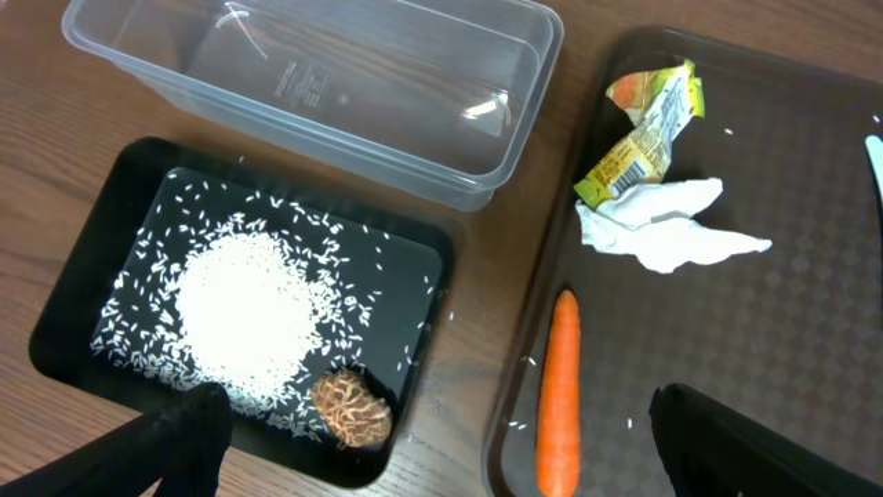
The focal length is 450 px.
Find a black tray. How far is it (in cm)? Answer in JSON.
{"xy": [348, 468], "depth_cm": 32.1}
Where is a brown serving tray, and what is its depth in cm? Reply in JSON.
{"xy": [755, 326], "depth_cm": 33.6}
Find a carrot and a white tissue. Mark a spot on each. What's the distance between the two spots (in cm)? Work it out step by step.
Carrot: pixel (559, 456), depth ≈ 29.9 cm
White tissue: pixel (642, 225), depth ≈ 32.6 cm
Gap in the image plane ≈ 17.0 cm
Depth gap = 32.6 - 29.9 = 2.7 cm
Distance = sqrt(gap in the image plane^2 + depth gap^2) = sqrt(17.0^2 + 2.7^2) = 17.2 cm
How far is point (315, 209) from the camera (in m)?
0.364
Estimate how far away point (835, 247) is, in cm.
34.5
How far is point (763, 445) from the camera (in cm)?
6.7
